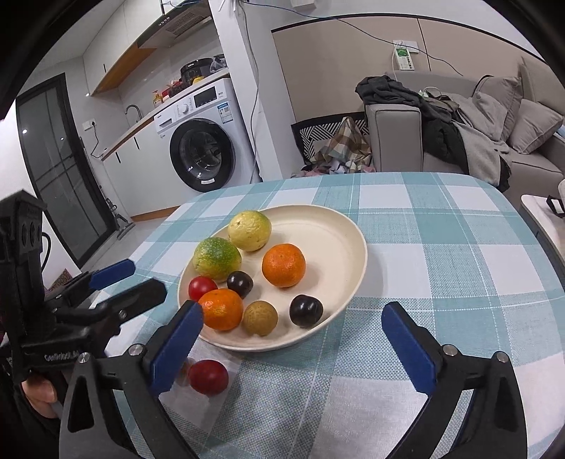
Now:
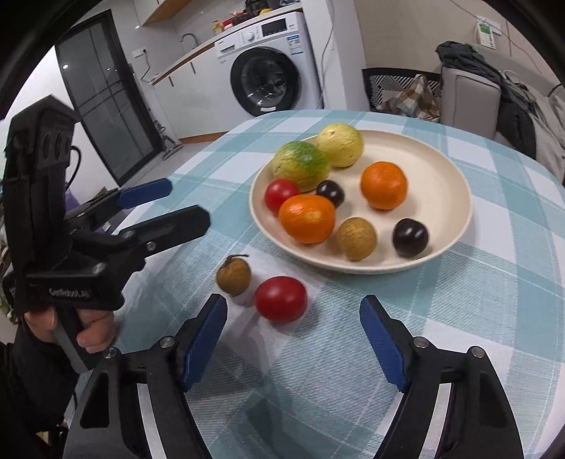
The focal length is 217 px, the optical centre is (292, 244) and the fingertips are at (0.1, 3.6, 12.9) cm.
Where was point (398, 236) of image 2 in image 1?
[294, 312]
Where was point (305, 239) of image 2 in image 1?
[218, 328]
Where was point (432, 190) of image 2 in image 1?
[337, 253]
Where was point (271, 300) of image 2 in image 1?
[200, 379]
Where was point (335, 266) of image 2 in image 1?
[242, 349]
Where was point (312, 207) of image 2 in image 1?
[218, 302]
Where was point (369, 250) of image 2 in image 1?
[269, 329]
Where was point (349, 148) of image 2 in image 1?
[254, 235]
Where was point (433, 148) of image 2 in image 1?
[336, 211]
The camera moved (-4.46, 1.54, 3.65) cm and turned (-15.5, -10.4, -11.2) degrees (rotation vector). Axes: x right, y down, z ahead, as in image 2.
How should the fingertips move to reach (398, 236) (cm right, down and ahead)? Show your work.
In image 1: (294, 312)
Lens distortion: too large to triangulate
Estimated depth: about 12.8 cm
Right of the camera: about 6.8 cm
Down from the camera: about -0.5 cm
Offset = (right, down, depth) - fingertips = (6.8, -0.5, 12.8) - (0.1, 3.6, 12.9) = (6.7, -4.1, -0.1) cm
Would the fingertips close on that exact spot? no
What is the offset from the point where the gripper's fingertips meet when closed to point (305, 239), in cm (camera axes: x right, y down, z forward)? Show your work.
In image 1: (218, 328)
Lens distortion: too large to triangulate
Estimated depth: about 14.5 cm
Right of the camera = (x - centre x) * depth / focal length = (305 - 292) * 14.5 / 217 = 0.9 cm
Down from the camera = (y - centre y) * depth / focal length = (239 - 244) * 14.5 / 217 = -0.3 cm
Offset = (right, down, depth) - fingertips = (0.9, -0.3, 14.5) - (0.1, 3.6, 12.9) = (0.8, -3.9, 1.6) cm
Would the fingertips close on that exact spot? no
